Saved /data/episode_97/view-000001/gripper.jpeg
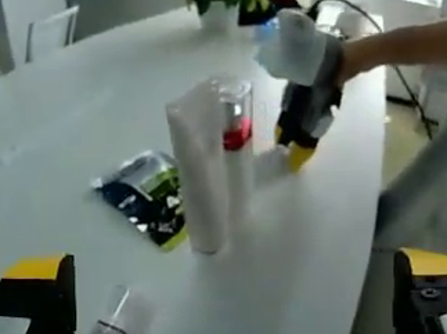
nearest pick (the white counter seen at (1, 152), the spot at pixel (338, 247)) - the spot at pixel (338, 247)
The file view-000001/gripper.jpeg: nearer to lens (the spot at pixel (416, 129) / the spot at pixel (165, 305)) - the spot at pixel (165, 305)
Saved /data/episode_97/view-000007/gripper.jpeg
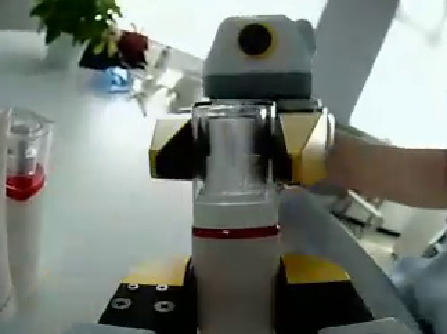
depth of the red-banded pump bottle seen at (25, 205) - 16 cm
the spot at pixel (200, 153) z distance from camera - 9 cm
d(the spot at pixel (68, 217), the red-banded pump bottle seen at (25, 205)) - 18 cm
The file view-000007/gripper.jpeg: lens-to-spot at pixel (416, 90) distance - 235 cm
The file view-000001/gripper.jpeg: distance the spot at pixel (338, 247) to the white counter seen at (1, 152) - 58 cm
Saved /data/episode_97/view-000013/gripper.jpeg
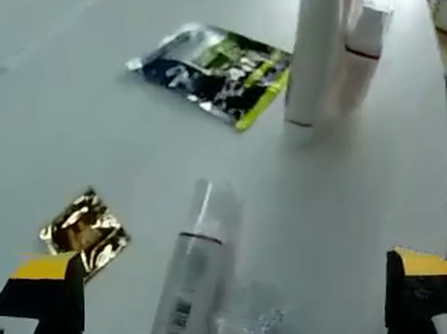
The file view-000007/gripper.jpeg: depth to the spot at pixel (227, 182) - 9 cm
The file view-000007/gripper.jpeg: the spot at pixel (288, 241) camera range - 27 cm
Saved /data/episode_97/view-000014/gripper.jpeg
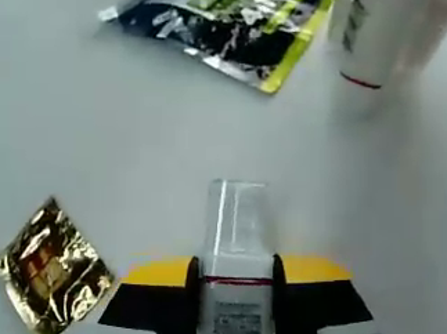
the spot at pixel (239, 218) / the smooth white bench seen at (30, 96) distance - 18 cm
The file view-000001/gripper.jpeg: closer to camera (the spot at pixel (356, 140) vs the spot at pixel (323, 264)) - the spot at pixel (323, 264)
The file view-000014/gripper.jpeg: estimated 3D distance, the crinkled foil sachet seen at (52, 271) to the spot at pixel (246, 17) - 21 cm
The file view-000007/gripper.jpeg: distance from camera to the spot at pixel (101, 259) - 30 cm
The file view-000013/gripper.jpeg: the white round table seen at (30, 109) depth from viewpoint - 28 cm
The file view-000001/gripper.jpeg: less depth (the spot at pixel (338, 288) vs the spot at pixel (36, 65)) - the spot at pixel (338, 288)
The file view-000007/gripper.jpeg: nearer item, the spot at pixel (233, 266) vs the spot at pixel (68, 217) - the spot at pixel (233, 266)
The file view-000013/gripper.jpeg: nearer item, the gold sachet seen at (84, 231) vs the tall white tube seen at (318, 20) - the tall white tube
